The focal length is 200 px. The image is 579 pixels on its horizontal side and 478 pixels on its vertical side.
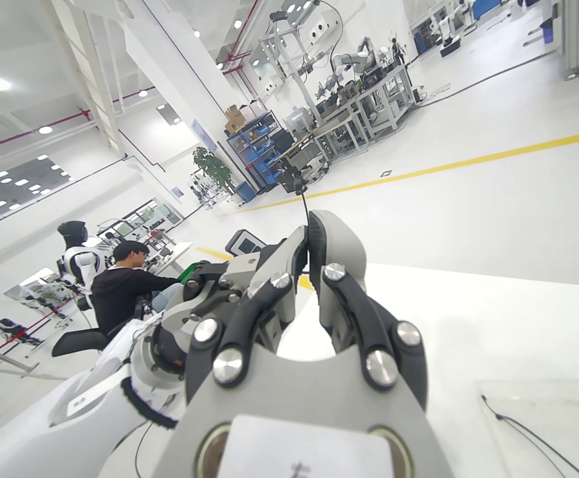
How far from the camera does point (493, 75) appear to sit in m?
2.927

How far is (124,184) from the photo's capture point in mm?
5823

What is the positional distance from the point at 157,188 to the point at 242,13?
5541 millimetres

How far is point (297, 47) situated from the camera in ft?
13.202

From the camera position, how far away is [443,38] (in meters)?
4.940

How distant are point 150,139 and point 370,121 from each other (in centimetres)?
667.6

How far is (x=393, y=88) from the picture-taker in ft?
11.862

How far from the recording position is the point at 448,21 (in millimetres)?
4808

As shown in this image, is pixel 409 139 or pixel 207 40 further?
pixel 207 40

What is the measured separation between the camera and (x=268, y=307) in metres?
0.077

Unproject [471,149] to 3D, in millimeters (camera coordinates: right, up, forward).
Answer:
(1531, 694, 1880)

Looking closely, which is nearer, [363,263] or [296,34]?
[363,263]

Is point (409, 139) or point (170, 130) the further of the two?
point (170, 130)

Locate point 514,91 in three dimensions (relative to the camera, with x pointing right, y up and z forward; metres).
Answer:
(2.328, 1.480, 2.252)

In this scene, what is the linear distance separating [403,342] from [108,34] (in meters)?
7.314

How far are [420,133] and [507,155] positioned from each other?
1.478 meters

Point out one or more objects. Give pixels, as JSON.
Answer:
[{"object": "zip tie", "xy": [304, 203]}]

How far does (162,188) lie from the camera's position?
6.279m
